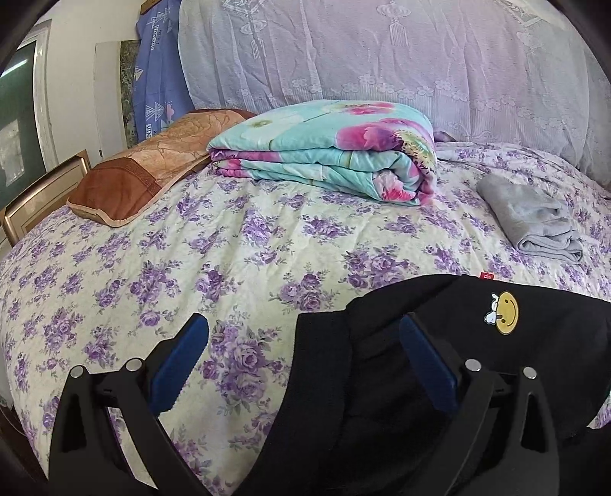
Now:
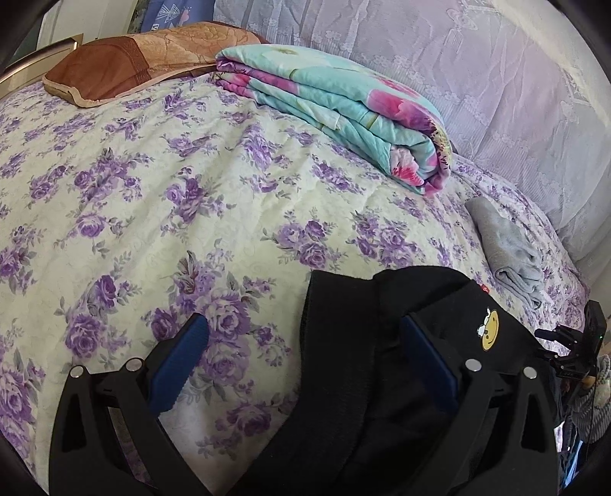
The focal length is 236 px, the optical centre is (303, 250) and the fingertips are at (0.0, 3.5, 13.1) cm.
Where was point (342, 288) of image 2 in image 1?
[320, 323]
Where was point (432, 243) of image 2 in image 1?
[428, 252]
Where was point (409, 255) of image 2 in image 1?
[400, 273]
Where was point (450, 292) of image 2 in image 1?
[429, 298]
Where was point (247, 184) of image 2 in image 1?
[250, 263]
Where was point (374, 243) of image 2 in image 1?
[365, 274]
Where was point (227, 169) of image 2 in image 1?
[233, 257]
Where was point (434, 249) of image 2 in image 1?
[430, 257]
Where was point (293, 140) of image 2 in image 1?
[286, 207]
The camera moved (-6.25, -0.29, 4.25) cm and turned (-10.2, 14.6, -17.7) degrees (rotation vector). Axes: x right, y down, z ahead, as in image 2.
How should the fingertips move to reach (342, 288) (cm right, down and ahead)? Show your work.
In image 1: (320, 323)
Lens distortion: small
Corrected for the turn = (320, 323) rotated by (10.2, -14.6, 17.7) degrees = (244, 273)
Shift in x = 244 - 342 = -98 px
Pixels from centre = 244 - 303 = -59 px
Depth = (focal length * move right - pixels from centre * move ahead) / shift = (236 * (-6.25) - (-59) * 4.25) / (-98) = (-1475 - (-250.75)) / (-98) = -1224.25 / (-98) = 12.5 cm
Right of the camera = (x - centre x) * depth / focal length = (342 - 303) * 12.5 / 236 = 2.1 cm
Down from the camera = (y - centre y) * depth / focal length = (288 - 250) * 12.5 / 236 = 2.0 cm
From the fingertips = (right, down, depth) - fingertips = (2.1, 2.0, 12.5) - (0.0, 3.5, 13.1) = (2.1, -1.5, -0.6) cm
Would closing now pinch that exact spot? maybe
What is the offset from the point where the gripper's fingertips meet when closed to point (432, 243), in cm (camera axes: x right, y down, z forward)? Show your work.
In image 1: (428, 252)
Lens distortion: noticeable, but triangulation still works here
Corrected for the turn = (428, 252) rotated by (10.2, -14.6, 17.7) degrees = (360, 238)
Shift in x = 360 - 432 = -72 px
Pixels from centre = 360 - 303 = 57 px
Depth = (focal length * move right - pixels from centre * move ahead) / shift = (236 * (-6.25) - 57 * 4.25) / (-72) = (-1475 - 242.25) / (-72) = -1717.25 / (-72) = 23.9 cm
Right of the camera ~ 14.6 cm
Down from the camera ~ -0.8 cm
From the fingertips = (right, down, depth) - fingertips = (14.6, -0.8, 23.9) - (0.0, 3.5, 13.1) = (14.6, -4.3, 10.8) cm
Would closing now pinch that exact spot? no
